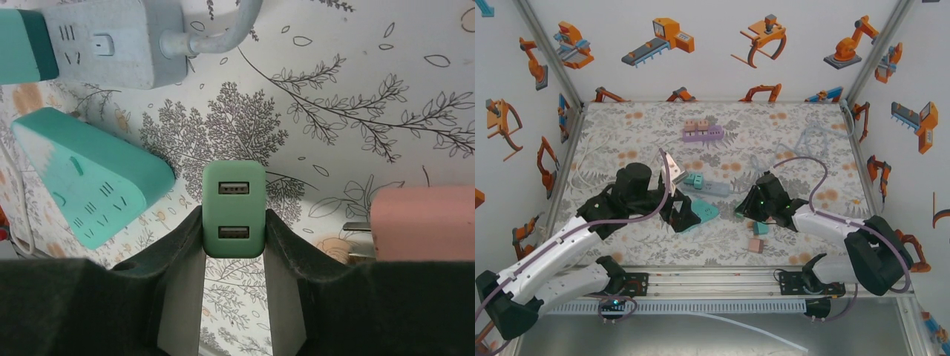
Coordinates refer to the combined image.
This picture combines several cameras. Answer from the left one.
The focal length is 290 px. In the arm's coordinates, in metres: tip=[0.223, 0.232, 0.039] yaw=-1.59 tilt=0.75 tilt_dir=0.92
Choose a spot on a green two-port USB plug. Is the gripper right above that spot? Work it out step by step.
Green two-port USB plug: at (234, 210)
Where the gripper would land: (264, 193)
Error right in the picture ≈ 0.016 m (as if seen from straight overhead; perspective puts the point's pixel left of the landing spot)
Error up in the picture ≈ 0.019 m (as if seen from straight overhead; perspective puts the point's pixel below the landing spot)
Picture right, in the arm's axes = (cos(yaw), sin(yaw)) = (cos(-1.59), sin(-1.59)) = (-0.019, -1.000)
Picture up, in the arm's axes = (-sin(yaw), cos(yaw)) = (1.000, -0.019)
Move = error right · picture right + error up · picture up = 0.016 · (-0.019, -1.000) + 0.019 · (1.000, -0.019) = (0.019, -0.016) m
Goal = tip + move = (0.223, 0.232) + (0.019, -0.016) = (0.242, 0.216) m
Length of the move = √(0.019² + (-0.016)²) = 0.025 m
Lined up (within 0.02 m)? 0.025 ≥ 0.02, so no
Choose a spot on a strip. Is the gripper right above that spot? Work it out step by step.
Strip: at (112, 41)
Where the gripper would land: (264, 193)
Error right in the picture ≈ -0.079 m
Error up in the picture ≈ 0.080 m
Picture right, in the arm's axes = (cos(yaw), sin(yaw)) = (cos(-1.59), sin(-1.59)) = (-0.019, -1.000)
Picture up, in the arm's axes = (-sin(yaw), cos(yaw)) = (1.000, -0.019)
Move = error right · picture right + error up · picture up = -0.079 · (-0.019, -1.000) + 0.080 · (1.000, -0.019) = (0.082, 0.077) m
Goal = tip + move = (0.223, 0.232) + (0.082, 0.077) = (0.305, 0.309) m
Length of the move = √(0.082² + 0.077²) = 0.112 m
Lined up (within 0.02 m)? 0.112 ≥ 0.02, so no
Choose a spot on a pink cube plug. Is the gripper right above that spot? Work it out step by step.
Pink cube plug: at (423, 223)
Where the gripper would land: (264, 193)
Error right in the picture ≈ 0.079 m
Error up in the picture ≈ 0.026 m (as if seen from straight overhead; perspective puts the point's pixel below the landing spot)
Picture right, in the arm's axes = (cos(yaw), sin(yaw)) = (cos(-1.59), sin(-1.59)) = (-0.019, -1.000)
Picture up, in the arm's axes = (-sin(yaw), cos(yaw)) = (1.000, -0.019)
Move = error right · picture right + error up · picture up = 0.079 · (-0.019, -1.000) + 0.026 · (1.000, -0.019) = (0.024, -0.079) m
Goal = tip + move = (0.223, 0.232) + (0.024, -0.079) = (0.247, 0.153) m
Length of the move = √(0.024² + (-0.079)²) = 0.083 m
Lined up (within 0.02 m)? 0.083 ≥ 0.02, so no
